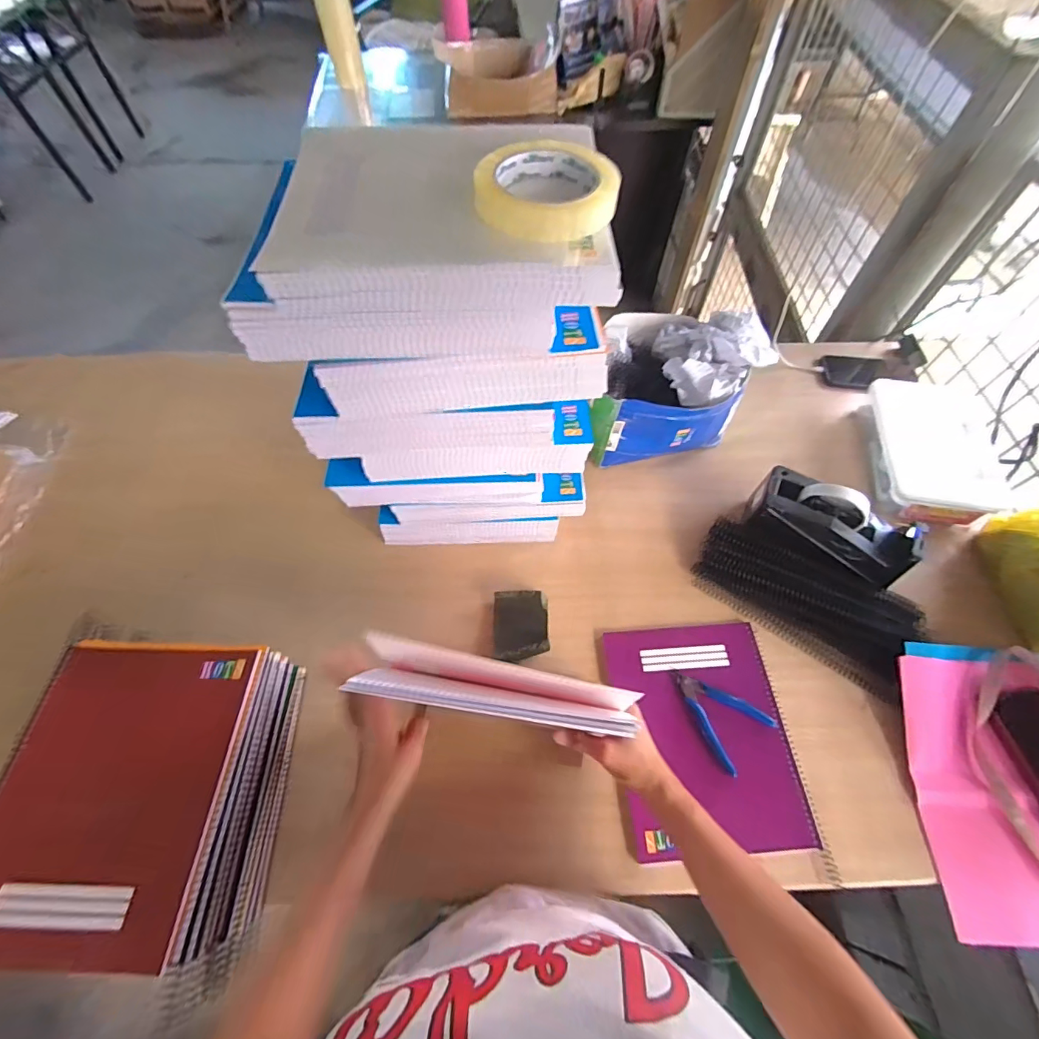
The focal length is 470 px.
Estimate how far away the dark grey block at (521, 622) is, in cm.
60.0
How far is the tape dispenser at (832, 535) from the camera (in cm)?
62.3
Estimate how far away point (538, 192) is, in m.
0.33
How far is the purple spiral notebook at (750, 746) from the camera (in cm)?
54.5
